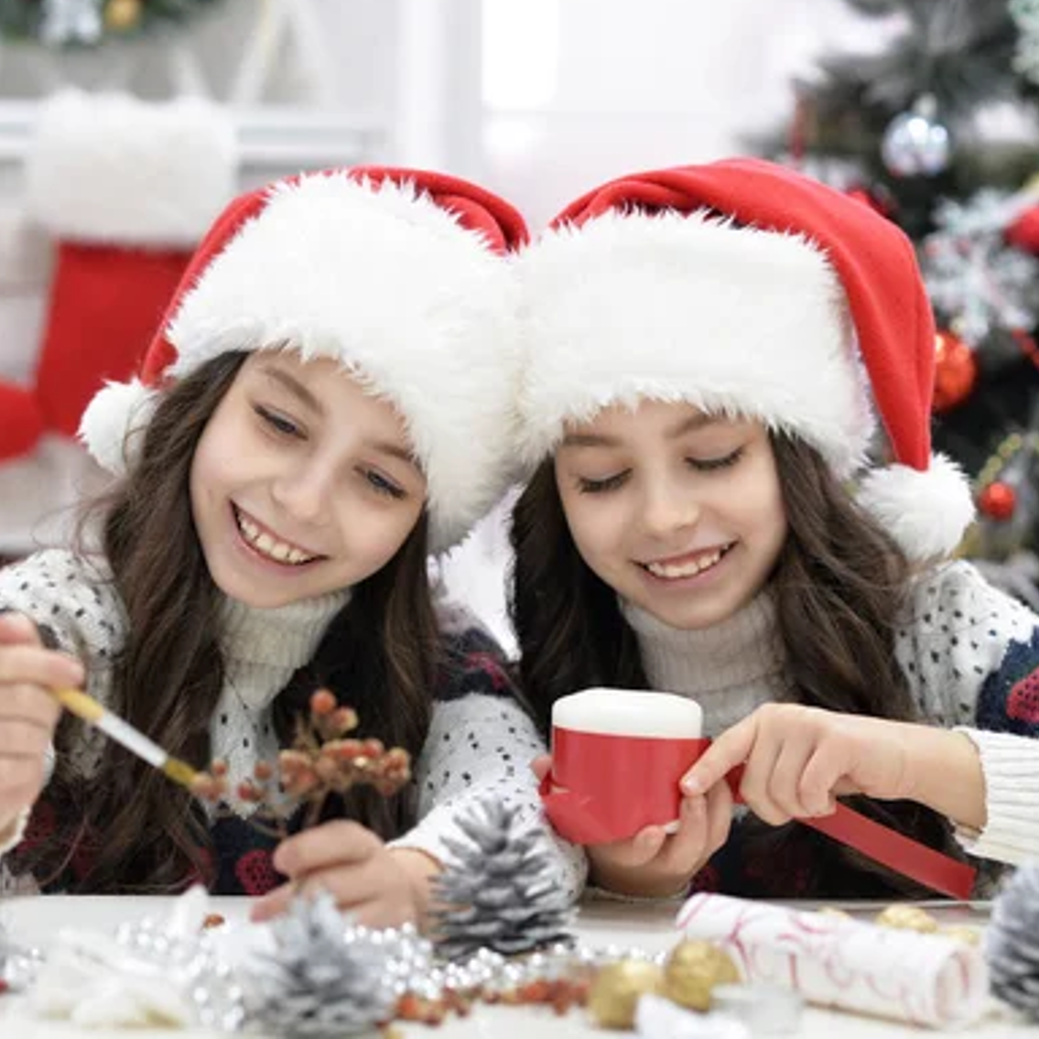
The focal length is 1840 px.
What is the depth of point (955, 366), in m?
2.252
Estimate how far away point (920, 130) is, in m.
2.264
